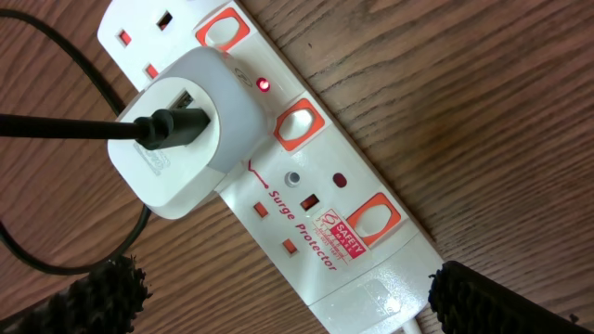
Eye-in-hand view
distance the surface at (297,47) and the surface at (495,147)
=> 105 mm
Say the depth of the surface at (137,109).
=> 112 mm
Is the surface at (297,47) nearer the camera than the surface at (87,186) is? Reply YES or NO.
=> YES
Camera distance of the surface at (279,14)?
=> 152 mm
From the surface at (537,94), how far is the surface at (45,201)?
=> 304 mm
Let me know the depth of the surface at (495,147).
=> 137 mm
The surface at (45,201) is how far from the camera?
=> 215 mm
how far apart the surface at (279,14) and the surface at (137,109)
=> 86 mm
